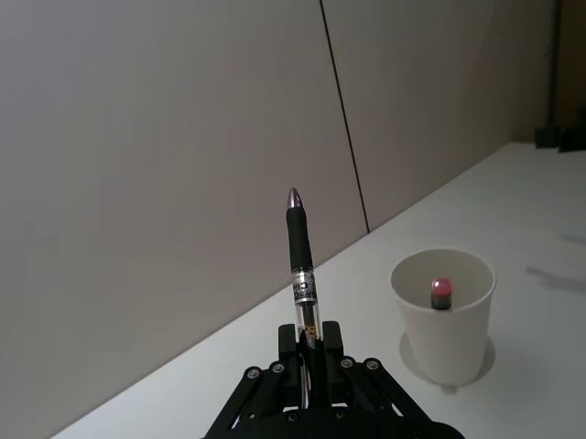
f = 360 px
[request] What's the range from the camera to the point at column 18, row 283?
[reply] Roughly 34.3cm.
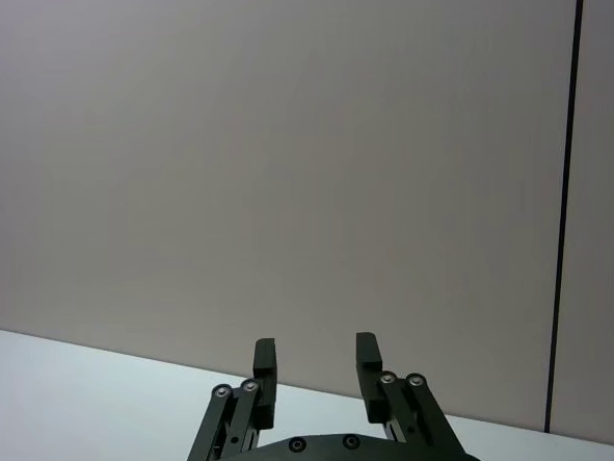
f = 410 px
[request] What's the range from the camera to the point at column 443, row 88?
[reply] Roughly 32.3cm.
